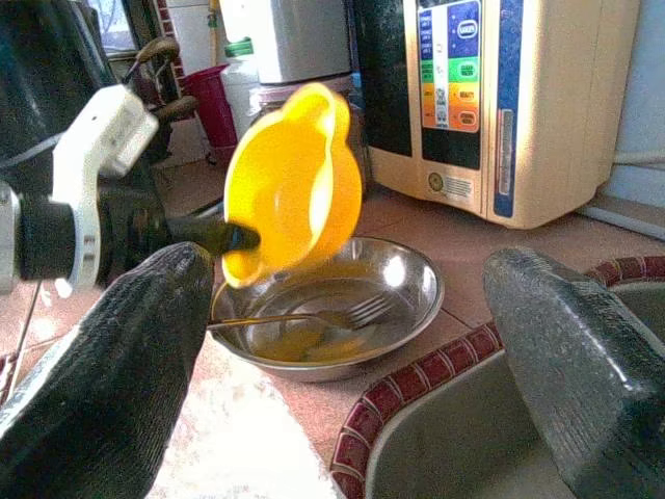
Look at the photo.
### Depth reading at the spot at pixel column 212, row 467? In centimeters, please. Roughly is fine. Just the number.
18

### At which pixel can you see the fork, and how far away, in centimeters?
column 319, row 316, 30 centimeters

